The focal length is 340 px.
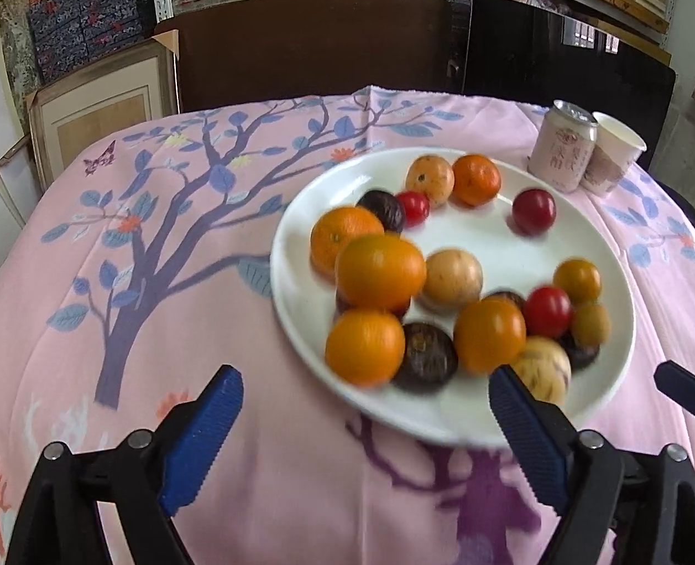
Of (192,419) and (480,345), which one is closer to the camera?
(192,419)

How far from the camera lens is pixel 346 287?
0.503 ft

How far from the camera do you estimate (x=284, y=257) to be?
20.6 cm

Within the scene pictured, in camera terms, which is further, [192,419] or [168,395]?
[168,395]

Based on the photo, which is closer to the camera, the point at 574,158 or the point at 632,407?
the point at 632,407

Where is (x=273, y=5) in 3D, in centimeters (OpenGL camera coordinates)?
(-22.3, 78.1, -71.2)

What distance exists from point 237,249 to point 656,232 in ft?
1.428

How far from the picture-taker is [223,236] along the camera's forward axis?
0.256 meters

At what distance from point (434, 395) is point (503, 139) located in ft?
1.166

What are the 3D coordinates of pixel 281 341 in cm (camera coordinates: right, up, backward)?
(-4.0, -3.5, -20.1)

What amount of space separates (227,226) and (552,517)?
0.306 meters

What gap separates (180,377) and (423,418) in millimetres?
144

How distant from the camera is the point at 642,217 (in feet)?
0.927

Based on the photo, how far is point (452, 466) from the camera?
0.506 ft

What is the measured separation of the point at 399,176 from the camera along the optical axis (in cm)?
28.2

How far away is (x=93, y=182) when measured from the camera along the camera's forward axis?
0.331m

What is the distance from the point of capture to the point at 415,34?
0.797 m

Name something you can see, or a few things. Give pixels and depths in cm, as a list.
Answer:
- paper cup (612,151): 26.4 cm
- white plate (619,357): 15.6 cm
- pink drink can (562,154): 28.2 cm
- large orange (380,271): 14.6 cm
